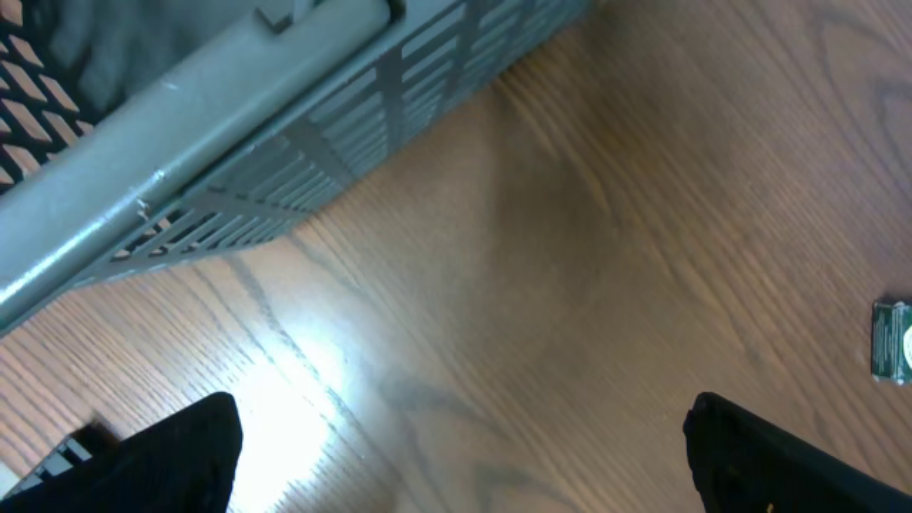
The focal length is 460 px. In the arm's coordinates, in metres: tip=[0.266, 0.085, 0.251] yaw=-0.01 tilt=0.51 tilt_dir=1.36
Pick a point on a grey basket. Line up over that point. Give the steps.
Grey basket: at (210, 163)
Spot straight below the gripper: (419, 316)
Offset right in the picture ≈ -0.062 m
Offset up in the picture ≈ 0.059 m
Picture right, in the arm's axes = (cos(yaw), sin(yaw)) = (cos(-0.01), sin(-0.01)) = (1.000, -0.010)
Picture up, in the arm's axes = (-sin(yaw), cos(yaw)) = (0.010, 1.000)
Move = offset right · picture right + offset up · picture up = -0.062 · (1.000, -0.010) + 0.059 · (0.010, 1.000) = (-0.061, 0.060) m
Target = tip + move = (0.266, 0.085) + (-0.061, 0.060) = (0.205, 0.145) m
Distance to move = √((-0.061)² + 0.060²) = 0.086 m
Lined up before the move (within 0.02 m)? 0.086 ≥ 0.02, so no
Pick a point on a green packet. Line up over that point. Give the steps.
Green packet: at (891, 332)
Spot straight below the gripper: (419, 316)
Offset right in the picture ≈ 0.379 m
Offset up in the picture ≈ -0.013 m
Picture right, in the arm's axes = (cos(yaw), sin(yaw)) = (cos(-0.01), sin(-0.01)) = (1.000, -0.010)
Picture up, in the arm's axes = (-sin(yaw), cos(yaw)) = (0.010, 1.000)
Move = offset right · picture right + offset up · picture up = 0.379 · (1.000, -0.010) + (-0.013) · (0.010, 1.000) = (0.379, -0.017) m
Target = tip + move = (0.266, 0.085) + (0.379, -0.017) = (0.645, 0.068) m
Distance to move = √(0.379² + (-0.017)²) = 0.379 m
Lined up before the move (within 0.02 m)? 0.379 ≥ 0.02, so no
